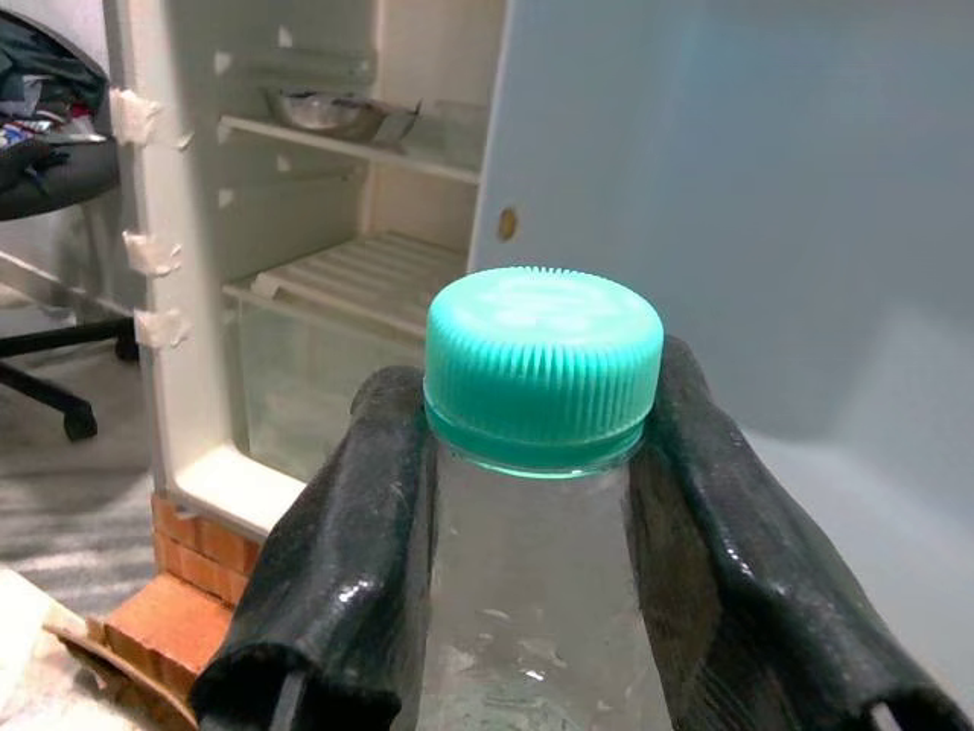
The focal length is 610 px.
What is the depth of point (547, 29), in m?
0.243
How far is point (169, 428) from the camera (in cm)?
67.3
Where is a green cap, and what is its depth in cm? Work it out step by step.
Position in the image: (542, 357)
Endpoints: (426, 360), (657, 383)
Span in pixels = √((657 − 426)² + (383 − 360)²) = 232 px
Real span ≈ 2.7 cm
Distance from the camera = focal length × real span ÷ span in pixels = 610 × 2.7 ÷ 232 = 7.1 cm
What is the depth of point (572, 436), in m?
0.068
